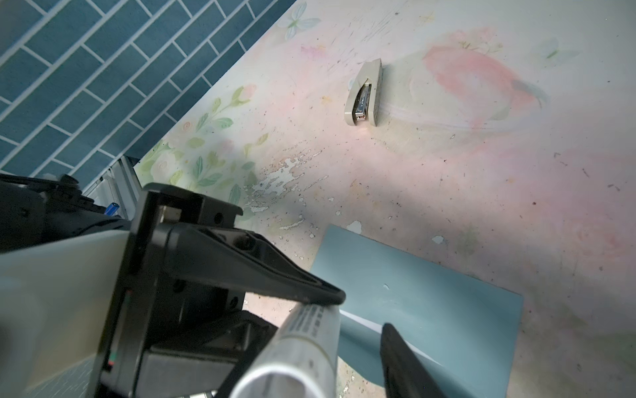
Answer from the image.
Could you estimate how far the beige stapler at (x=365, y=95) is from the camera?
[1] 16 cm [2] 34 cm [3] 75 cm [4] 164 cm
2
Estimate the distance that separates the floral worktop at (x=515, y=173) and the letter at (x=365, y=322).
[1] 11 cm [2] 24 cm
2
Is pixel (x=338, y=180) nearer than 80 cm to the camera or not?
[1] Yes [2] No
1
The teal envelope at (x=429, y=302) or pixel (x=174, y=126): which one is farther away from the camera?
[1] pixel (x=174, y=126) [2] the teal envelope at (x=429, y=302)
1
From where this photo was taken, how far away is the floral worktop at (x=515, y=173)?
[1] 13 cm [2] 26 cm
2
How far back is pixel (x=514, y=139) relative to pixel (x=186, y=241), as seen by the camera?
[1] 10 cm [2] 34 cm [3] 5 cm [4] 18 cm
4
